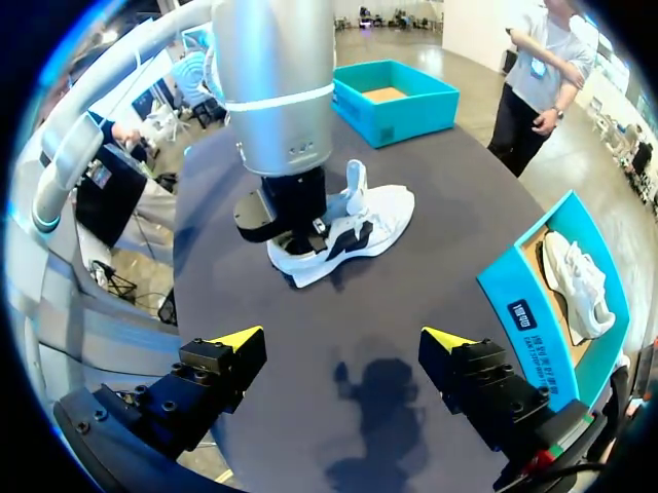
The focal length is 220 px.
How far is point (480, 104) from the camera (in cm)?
190.3
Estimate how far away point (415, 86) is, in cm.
57.7
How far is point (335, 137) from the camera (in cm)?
57.8
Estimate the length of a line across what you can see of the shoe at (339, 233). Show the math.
Physical span ≈ 25.5 cm
Opposite edges: (292, 280), (389, 185)
Span in pixels = √((389 − 292)² + (280 − 185)²) = 136 px
